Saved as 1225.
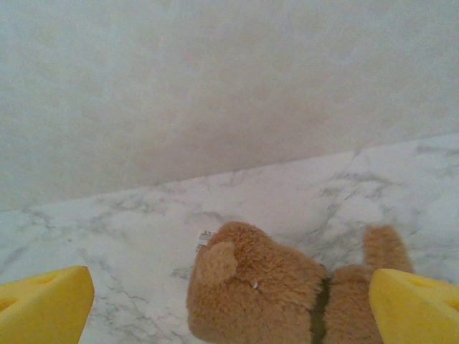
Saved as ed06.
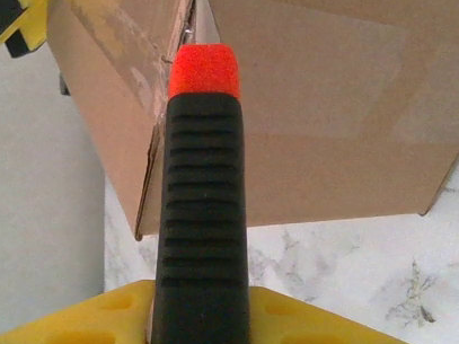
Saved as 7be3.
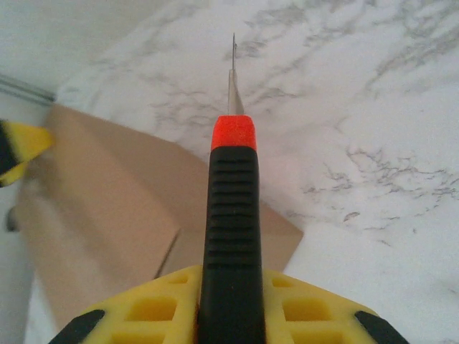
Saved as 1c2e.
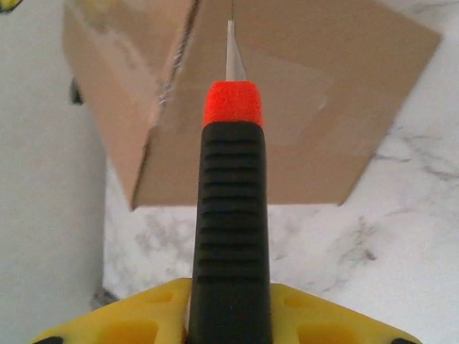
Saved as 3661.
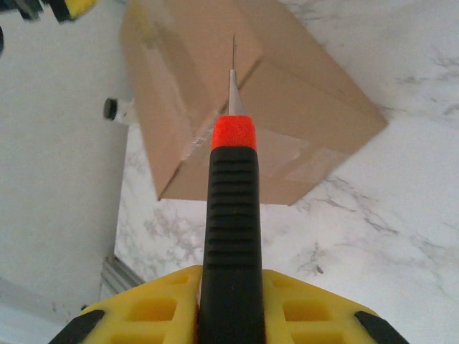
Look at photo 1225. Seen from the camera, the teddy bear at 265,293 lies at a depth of 24.8 centimetres.
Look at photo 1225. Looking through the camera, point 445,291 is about 7.3 centimetres away.
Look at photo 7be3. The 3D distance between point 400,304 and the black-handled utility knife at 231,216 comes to 21.9 centimetres.
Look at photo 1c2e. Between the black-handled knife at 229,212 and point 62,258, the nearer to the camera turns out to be the black-handled knife at 229,212.
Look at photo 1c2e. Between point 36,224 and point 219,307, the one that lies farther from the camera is point 36,224.
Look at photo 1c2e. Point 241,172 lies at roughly 7.3 centimetres from the camera.
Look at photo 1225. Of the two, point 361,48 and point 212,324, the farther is point 361,48.
